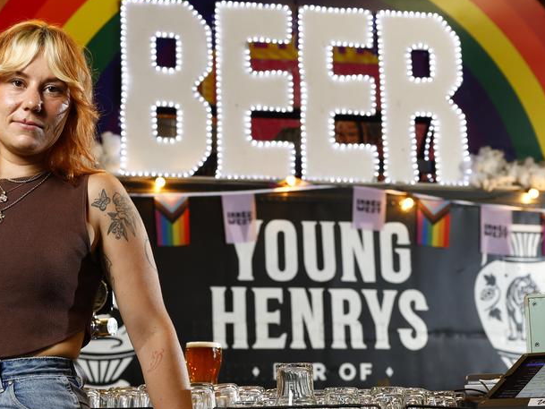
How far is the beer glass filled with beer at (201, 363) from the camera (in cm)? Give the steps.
Endpoints: (203, 341), (203, 384)
True size ≈ 9.5 cm
Size in the image = 384 - 341 = 43 px
Focal length ≈ 1030 px
Distance = focal length * true size / size in the image = 1030 * 9.5 / 43 = 227.6 cm
